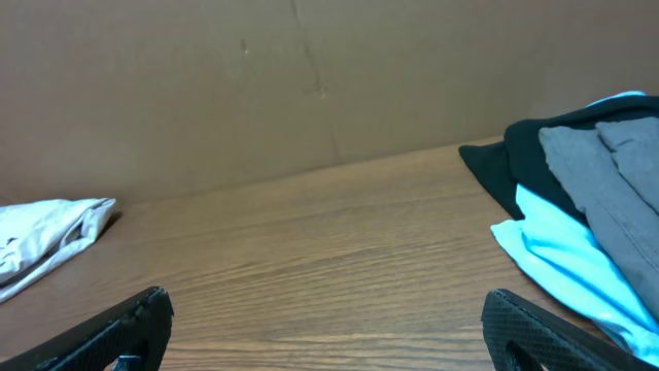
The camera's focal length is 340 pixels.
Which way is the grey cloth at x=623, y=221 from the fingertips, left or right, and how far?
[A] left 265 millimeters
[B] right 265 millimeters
B
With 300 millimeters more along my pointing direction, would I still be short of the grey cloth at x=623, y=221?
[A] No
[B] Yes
A
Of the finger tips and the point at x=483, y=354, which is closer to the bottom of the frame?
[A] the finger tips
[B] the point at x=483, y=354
B
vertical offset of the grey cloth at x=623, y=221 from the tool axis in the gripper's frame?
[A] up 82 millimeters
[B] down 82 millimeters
B
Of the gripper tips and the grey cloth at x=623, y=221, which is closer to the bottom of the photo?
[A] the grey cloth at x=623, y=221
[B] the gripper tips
B
